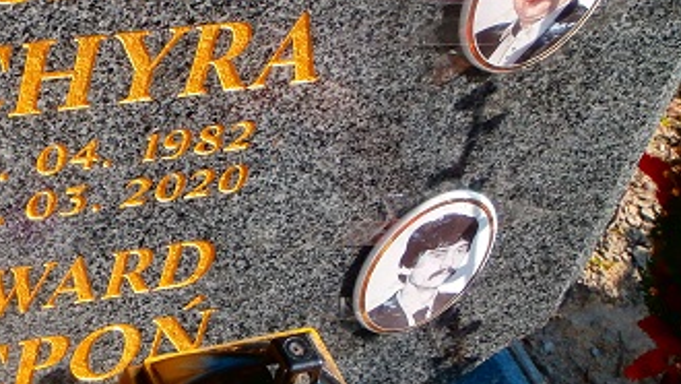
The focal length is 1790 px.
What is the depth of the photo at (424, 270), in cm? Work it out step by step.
Edges: (361, 325), (488, 199)
True span ~ 10.8 cm
Span in pixels = sqrt((488 - 361)**2 + (325 - 199)**2) = 179 px
Depth = focal length * true span / span in pixels = 1790 * 10.8 / 179 = 108.0 cm
